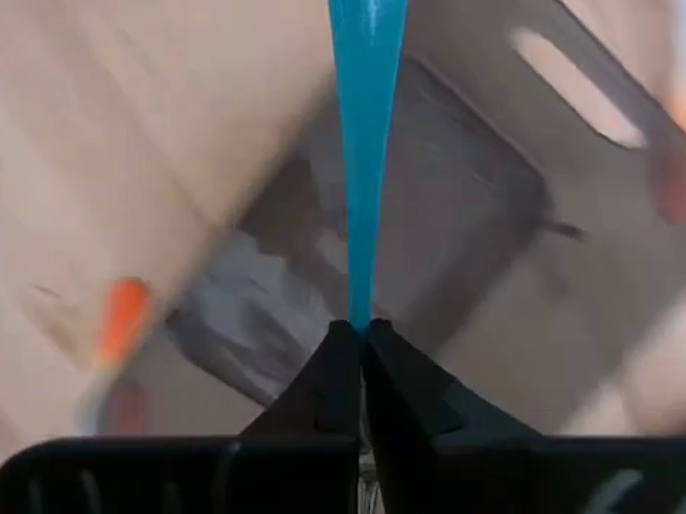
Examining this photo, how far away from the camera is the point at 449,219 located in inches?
8.89

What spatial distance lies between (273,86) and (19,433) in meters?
0.202

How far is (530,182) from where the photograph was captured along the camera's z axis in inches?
9.01

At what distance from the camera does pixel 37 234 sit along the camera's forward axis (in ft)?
0.644

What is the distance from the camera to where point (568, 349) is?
0.826ft

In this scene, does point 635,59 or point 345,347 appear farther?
point 635,59

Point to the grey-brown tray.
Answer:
[496, 214]

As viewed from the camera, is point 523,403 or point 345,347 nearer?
point 345,347

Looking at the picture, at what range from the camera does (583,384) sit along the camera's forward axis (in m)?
0.258

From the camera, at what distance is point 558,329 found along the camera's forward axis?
0.248 meters

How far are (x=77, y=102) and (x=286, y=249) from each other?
10.8 centimetres

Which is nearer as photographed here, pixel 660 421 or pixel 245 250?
pixel 245 250

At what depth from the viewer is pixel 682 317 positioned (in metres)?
0.259

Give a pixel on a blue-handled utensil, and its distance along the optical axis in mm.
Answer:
(366, 129), 91 mm

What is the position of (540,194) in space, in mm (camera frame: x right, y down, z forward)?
(97, -31, 231)

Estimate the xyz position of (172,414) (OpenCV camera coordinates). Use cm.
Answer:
(-8.4, 7.8, 22.3)

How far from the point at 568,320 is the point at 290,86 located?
184mm

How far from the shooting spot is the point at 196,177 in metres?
0.203

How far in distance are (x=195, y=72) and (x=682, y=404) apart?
0.315 meters
